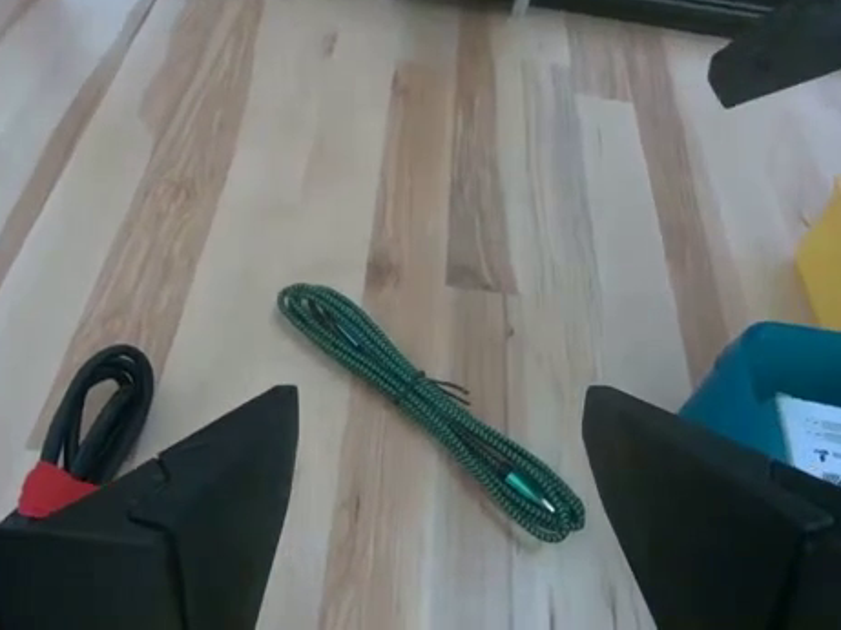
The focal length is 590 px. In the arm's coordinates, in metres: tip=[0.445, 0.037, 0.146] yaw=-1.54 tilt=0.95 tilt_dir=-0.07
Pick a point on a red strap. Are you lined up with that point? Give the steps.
Red strap: at (53, 490)
Going straight down, the gripper lands at: (359, 565)
Offset right in the picture ≈ -0.117 m
Offset up in the picture ≈ 0.019 m
Picture right, in the arm's axes = (cos(yaw), sin(yaw)) = (cos(-1.54), sin(-1.54)) = (0.031, -1.000)
Picture up, in the arm's axes = (-sin(yaw), cos(yaw)) = (1.000, 0.031)
Move = offset right * picture right + offset up * picture up = -0.117 * (0.031, -1.000) + 0.019 * (1.000, 0.031) = (0.015, 0.118) m
New position = tip + move = (0.445, 0.037) + (0.015, 0.118) = (0.460, 0.155) m
Distance to move = sqrt(0.015^2 + 0.118^2) = 0.119 m
Lined up (within 0.02 m)? 0.119 >= 0.02, so no
